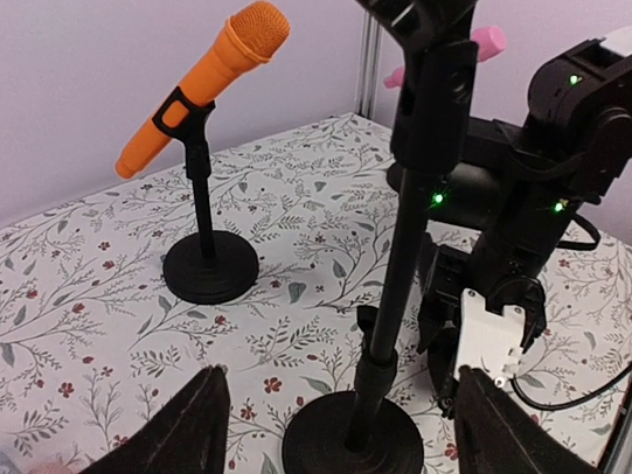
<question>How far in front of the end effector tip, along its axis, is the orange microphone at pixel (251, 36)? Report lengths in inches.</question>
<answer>9.5 in more.</answer>
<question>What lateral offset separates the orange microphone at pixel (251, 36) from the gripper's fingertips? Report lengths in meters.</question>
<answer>Approximately 0.068 m to the left.</answer>
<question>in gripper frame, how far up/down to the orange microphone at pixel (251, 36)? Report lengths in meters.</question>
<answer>Move the gripper 0.069 m up.</answer>
